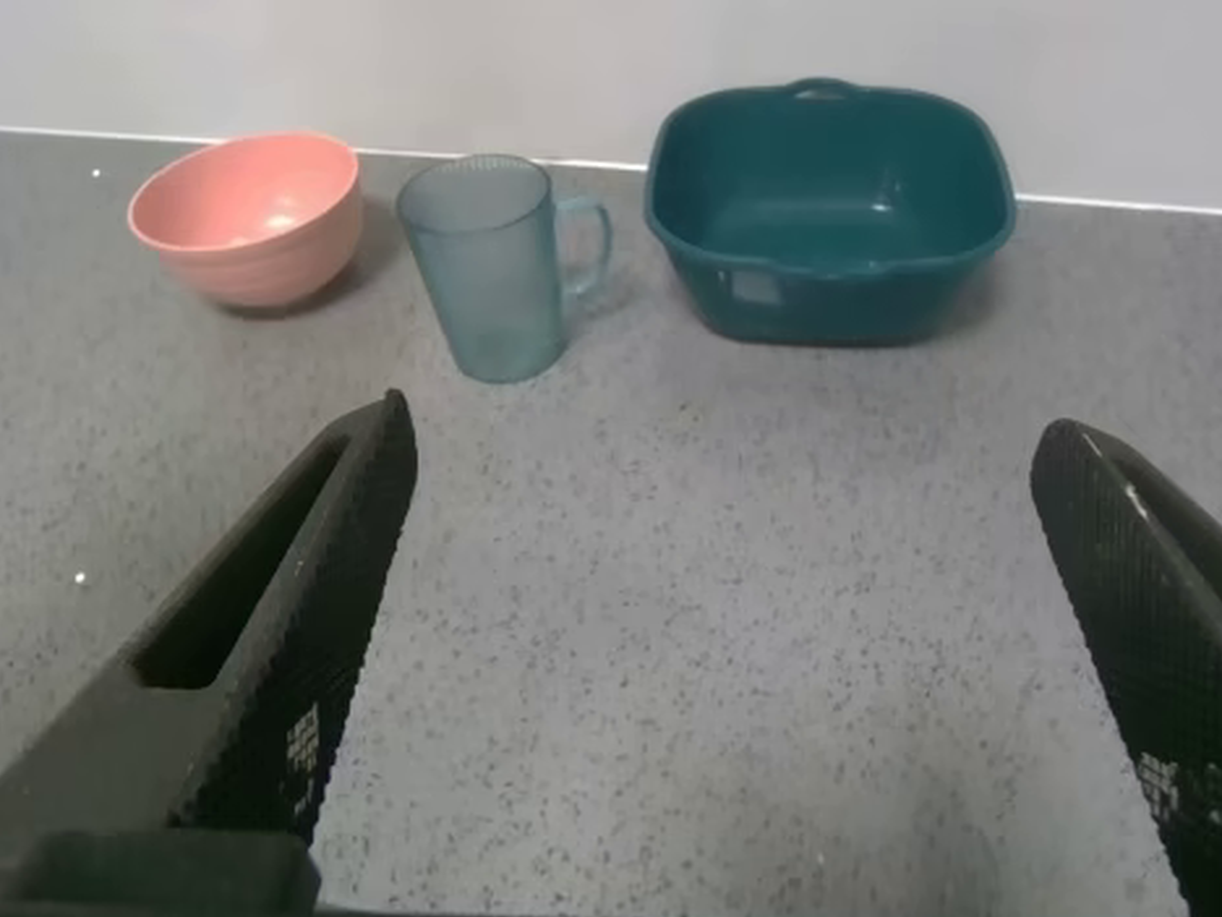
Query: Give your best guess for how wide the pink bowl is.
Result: The real width of the pink bowl is roughly 14.1cm.
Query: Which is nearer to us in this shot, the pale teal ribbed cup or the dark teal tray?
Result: When the pale teal ribbed cup and the dark teal tray are compared by distance to the camera, the closer is the pale teal ribbed cup.
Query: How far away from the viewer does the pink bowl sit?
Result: From where the picture was taken, the pink bowl is about 59.9cm away.
